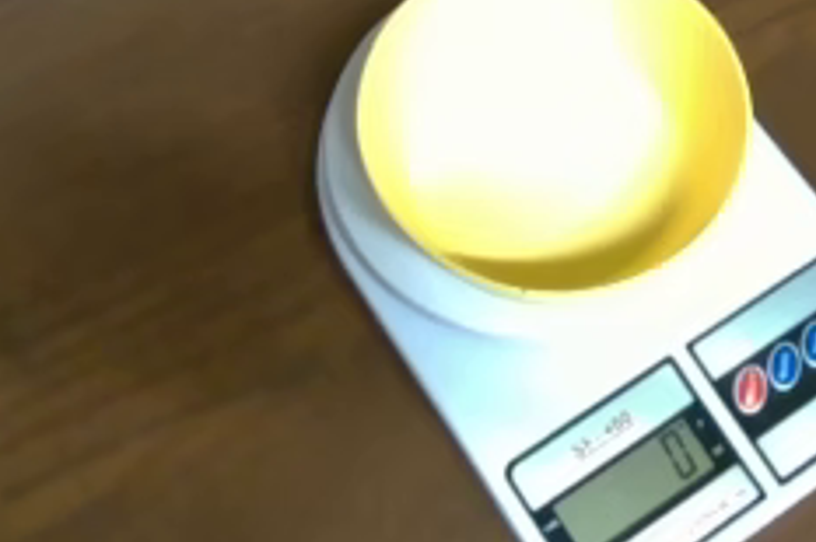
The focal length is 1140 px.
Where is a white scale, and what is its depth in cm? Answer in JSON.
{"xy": [663, 403], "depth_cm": 37.6}
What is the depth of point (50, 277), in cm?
40.4
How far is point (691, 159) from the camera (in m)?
0.375
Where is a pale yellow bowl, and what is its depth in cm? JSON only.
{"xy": [555, 99], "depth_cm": 39.4}
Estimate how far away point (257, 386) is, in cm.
39.2
